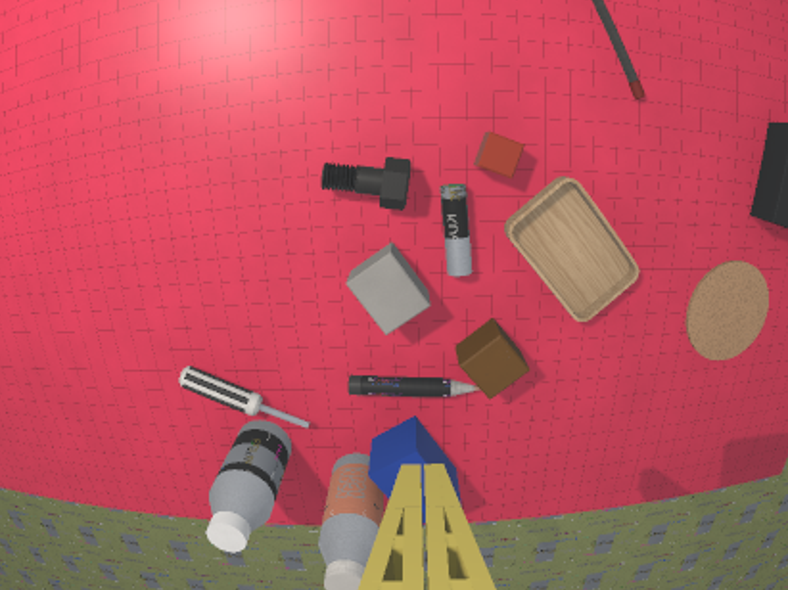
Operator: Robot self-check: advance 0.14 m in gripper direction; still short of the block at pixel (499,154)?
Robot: Yep
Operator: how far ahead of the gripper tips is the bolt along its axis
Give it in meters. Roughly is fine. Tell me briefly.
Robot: Approx. 0.25 m.
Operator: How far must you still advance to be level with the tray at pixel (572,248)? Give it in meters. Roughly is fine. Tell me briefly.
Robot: About 0.27 m, forward only.
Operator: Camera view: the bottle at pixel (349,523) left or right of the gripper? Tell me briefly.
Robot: The bottle at pixel (349,523)? left.
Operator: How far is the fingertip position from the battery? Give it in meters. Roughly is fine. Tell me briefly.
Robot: The fingertips are 0.26 m from the battery.
